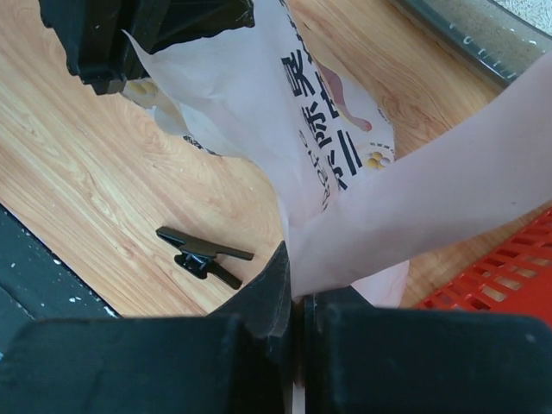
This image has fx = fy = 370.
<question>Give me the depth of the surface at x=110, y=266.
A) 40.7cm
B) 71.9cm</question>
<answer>A</answer>
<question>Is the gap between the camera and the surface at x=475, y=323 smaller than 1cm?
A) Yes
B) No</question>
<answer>B</answer>
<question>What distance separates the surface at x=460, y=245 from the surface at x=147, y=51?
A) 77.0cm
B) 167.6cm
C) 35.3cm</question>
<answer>C</answer>
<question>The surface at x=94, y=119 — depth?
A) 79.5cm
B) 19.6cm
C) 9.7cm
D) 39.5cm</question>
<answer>D</answer>
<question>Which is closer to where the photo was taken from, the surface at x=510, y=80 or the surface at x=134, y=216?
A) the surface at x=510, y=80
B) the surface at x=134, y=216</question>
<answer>A</answer>
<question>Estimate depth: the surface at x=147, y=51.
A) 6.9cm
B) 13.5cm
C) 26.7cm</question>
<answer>B</answer>
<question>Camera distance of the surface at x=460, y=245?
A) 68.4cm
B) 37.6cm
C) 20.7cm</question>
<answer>B</answer>
